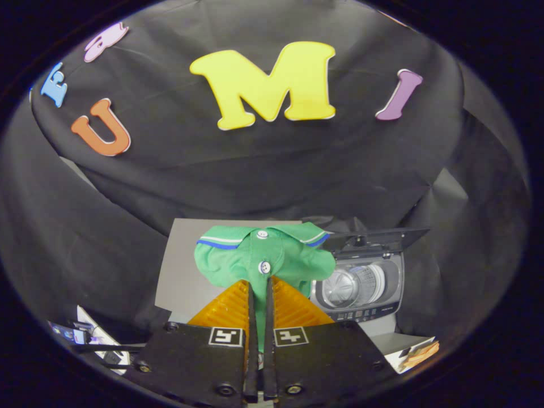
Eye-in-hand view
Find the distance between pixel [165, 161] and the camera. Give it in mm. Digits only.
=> 668
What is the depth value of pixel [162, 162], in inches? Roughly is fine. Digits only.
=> 26
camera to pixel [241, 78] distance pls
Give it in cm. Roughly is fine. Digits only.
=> 36
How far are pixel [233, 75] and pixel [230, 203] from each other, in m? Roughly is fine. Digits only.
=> 0.84
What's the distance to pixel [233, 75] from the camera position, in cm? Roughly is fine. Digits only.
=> 35
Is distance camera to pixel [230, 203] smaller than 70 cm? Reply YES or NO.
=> NO
